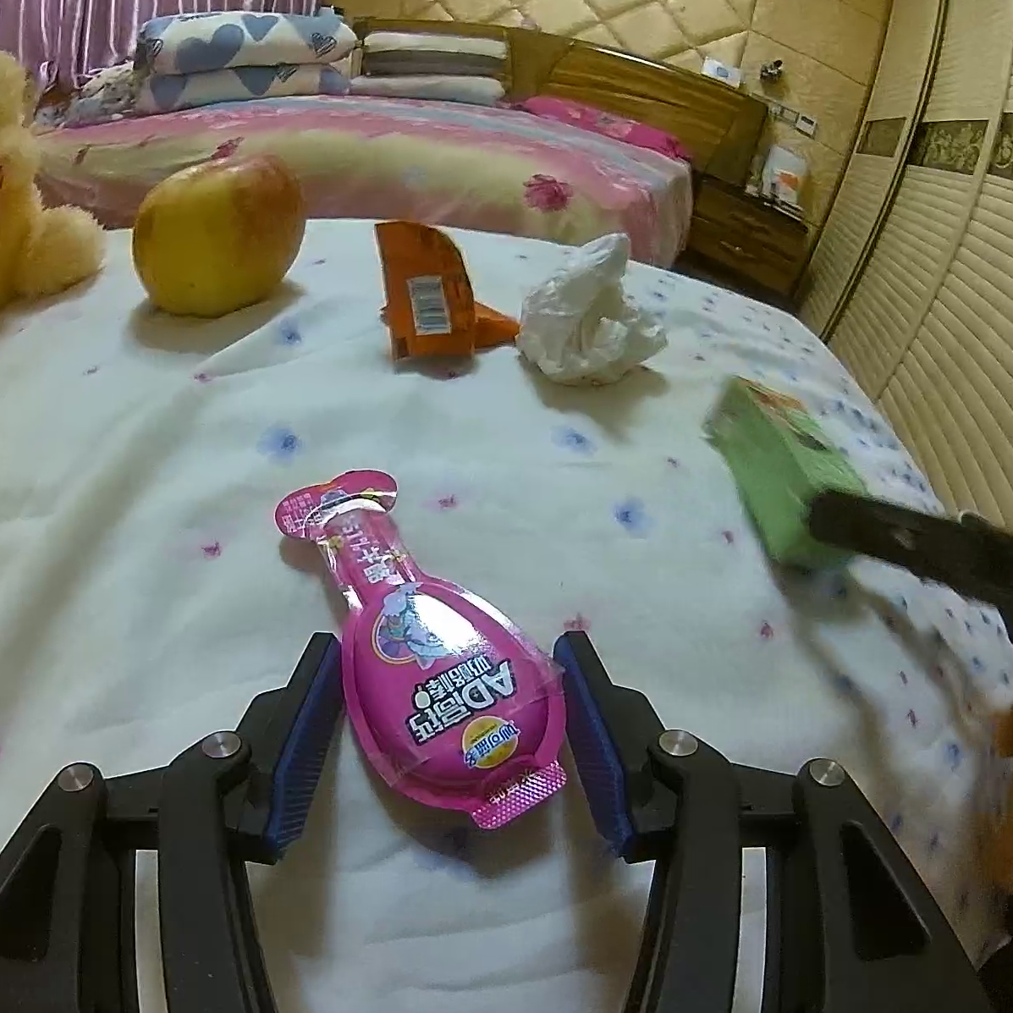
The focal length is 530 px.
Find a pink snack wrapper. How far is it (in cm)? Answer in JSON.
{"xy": [434, 652], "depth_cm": 10.8}
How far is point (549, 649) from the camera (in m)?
0.135
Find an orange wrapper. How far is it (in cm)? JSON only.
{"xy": [427, 291], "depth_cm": 20.5}
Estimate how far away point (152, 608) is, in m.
0.122
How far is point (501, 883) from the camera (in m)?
0.094
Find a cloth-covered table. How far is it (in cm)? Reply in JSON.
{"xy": [59, 526], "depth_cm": 13.2}
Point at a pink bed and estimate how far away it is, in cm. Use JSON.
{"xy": [400, 145], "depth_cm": 57.4}
